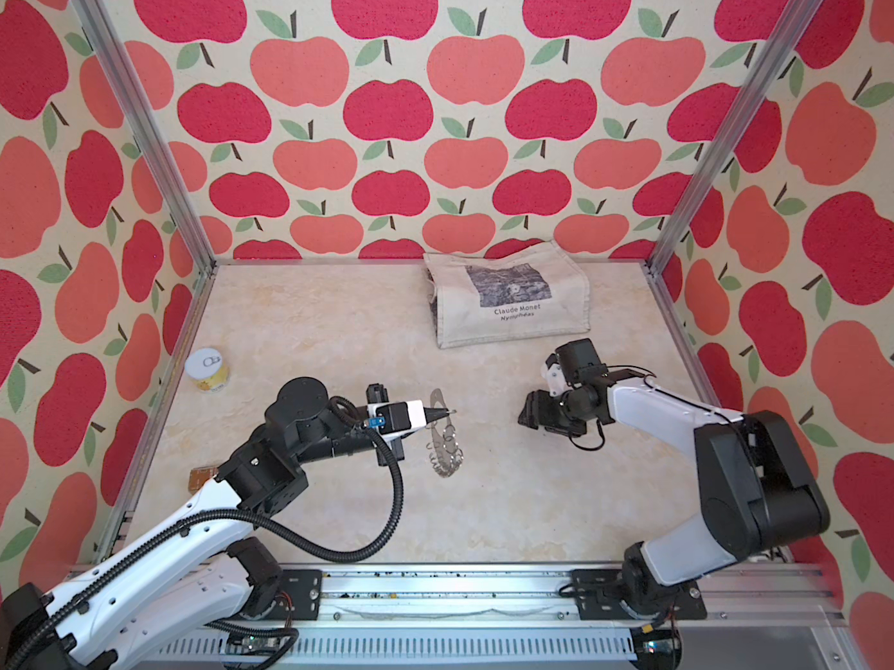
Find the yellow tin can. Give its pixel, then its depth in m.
(207, 367), 0.971 m
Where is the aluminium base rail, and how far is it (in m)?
(348, 595), 0.766 m
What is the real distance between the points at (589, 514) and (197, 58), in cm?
111.2
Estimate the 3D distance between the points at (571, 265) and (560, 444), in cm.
43.9
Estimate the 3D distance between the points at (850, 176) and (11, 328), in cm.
125.5
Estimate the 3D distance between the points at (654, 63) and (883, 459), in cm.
74.7
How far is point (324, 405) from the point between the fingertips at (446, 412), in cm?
18.8
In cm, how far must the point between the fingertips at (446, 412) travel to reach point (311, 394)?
19.7
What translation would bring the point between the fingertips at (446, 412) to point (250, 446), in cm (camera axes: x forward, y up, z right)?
-7.5, -2.4, -24.0
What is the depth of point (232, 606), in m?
0.624
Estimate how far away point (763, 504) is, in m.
0.455
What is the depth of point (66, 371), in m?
0.767
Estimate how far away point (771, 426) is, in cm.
48.1
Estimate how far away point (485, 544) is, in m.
0.802
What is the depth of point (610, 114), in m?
0.982
